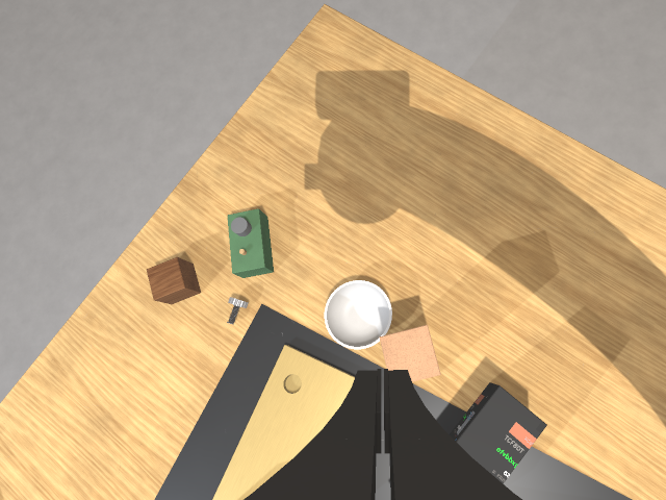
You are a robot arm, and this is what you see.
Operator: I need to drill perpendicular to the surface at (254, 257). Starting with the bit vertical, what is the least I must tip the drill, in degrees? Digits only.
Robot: 0
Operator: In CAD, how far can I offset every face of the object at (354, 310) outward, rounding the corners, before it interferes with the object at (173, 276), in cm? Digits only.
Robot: 18
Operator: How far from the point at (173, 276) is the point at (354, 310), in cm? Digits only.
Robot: 23
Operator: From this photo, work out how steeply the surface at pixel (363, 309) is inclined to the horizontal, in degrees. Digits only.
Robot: 0
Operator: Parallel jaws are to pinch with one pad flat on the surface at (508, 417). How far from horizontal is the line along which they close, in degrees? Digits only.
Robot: 90
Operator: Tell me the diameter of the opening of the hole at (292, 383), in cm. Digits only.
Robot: 2
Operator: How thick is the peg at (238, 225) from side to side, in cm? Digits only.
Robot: 2
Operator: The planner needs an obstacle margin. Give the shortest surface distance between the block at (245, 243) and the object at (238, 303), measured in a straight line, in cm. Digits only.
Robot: 3
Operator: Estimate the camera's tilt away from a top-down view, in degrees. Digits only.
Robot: 19
